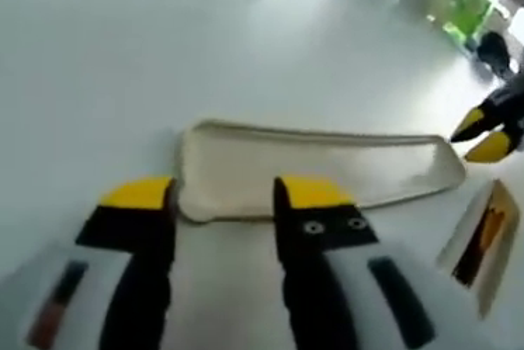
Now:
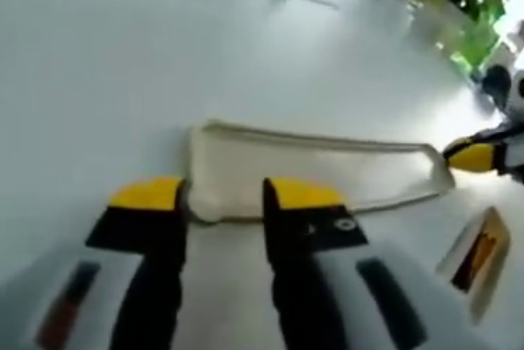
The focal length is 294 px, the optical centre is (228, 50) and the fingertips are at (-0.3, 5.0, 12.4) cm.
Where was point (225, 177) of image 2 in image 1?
[219, 176]
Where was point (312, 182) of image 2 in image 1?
[323, 180]
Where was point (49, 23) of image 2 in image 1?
[27, 38]
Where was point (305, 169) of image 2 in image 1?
[310, 166]
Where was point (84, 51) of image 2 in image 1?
[62, 62]
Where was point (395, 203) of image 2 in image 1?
[404, 198]
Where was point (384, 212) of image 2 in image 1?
[393, 208]
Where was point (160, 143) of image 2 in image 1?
[151, 145]
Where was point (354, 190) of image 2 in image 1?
[362, 186]
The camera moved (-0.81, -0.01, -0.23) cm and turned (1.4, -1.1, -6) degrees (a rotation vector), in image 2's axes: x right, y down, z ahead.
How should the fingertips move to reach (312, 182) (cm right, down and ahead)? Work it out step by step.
Same point in image 1: (323, 180)
Lens distortion: too large to triangulate
Depth ≈ 15.0 cm
Right of the camera ≈ 4.8 cm
Down from the camera ≈ 7.5 cm
From the fingertips = (right, down, depth) - fingertips = (4.8, 7.5, 15.0) - (-0.3, 5.0, 12.4) = (5.1, 2.5, 2.6) cm
Between the fingers? no
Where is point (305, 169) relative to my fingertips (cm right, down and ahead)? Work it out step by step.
Same point in image 1: (310, 166)
Lens distortion: too large to triangulate
Depth ≈ 15.7 cm
Right of the camera ≈ 4.5 cm
Down from the camera ≈ 6.9 cm
From the fingertips = (right, down, depth) - fingertips = (4.5, 6.9, 15.7) - (-0.3, 5.0, 12.4) = (4.8, 1.9, 3.3) cm
Between the fingers? no
